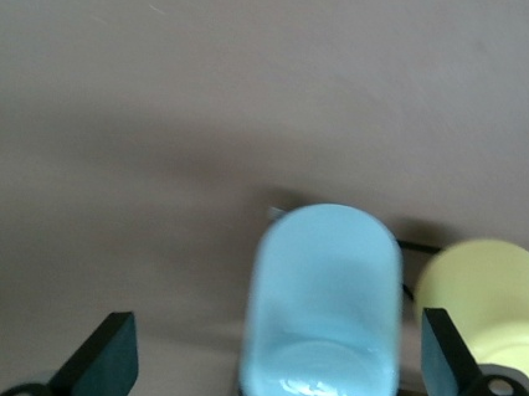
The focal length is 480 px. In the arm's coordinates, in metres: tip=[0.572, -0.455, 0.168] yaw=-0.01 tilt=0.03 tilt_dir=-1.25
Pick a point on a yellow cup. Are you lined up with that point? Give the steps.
Yellow cup: at (504, 304)
Where the gripper would land: (288, 256)
Offset right in the image ≈ 0.093 m
Offset up in the image ≈ -0.017 m
Image right, in the arm's axes = (cos(yaw), sin(yaw)) = (cos(-0.01), sin(-0.01)) = (1.000, -0.010)
Image up, in the arm's axes = (-sin(yaw), cos(yaw)) = (0.010, 1.000)
Move = offset right · image right + offset up · image up = 0.093 · (1.000, -0.010) + (-0.017) · (0.010, 1.000) = (0.093, -0.018) m
Target = tip + move = (0.572, -0.455) + (0.093, -0.018) = (0.665, -0.473) m
Length of the move = √(0.093² + (-0.018)²) = 0.095 m
Lined up (within 0.02 m)? 0.095 ≥ 0.02, so no
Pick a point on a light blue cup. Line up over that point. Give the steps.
Light blue cup: at (321, 354)
Where the gripper would land: (288, 256)
Offset right in the image ≈ 0.013 m
Offset up in the image ≈ -0.026 m
Image right, in the arm's axes = (cos(yaw), sin(yaw)) = (cos(-0.01), sin(-0.01)) = (1.000, -0.010)
Image up, in the arm's axes = (-sin(yaw), cos(yaw)) = (0.010, 1.000)
Move = offset right · image right + offset up · image up = 0.013 · (1.000, -0.010) + (-0.026) · (0.010, 1.000) = (0.013, -0.026) m
Target = tip + move = (0.572, -0.455) + (0.013, -0.026) = (0.585, -0.481) m
Length of the move = √(0.013² + (-0.026)²) = 0.029 m
Lined up before moving (within 0.02 m)? 0.029 ≥ 0.02, so no
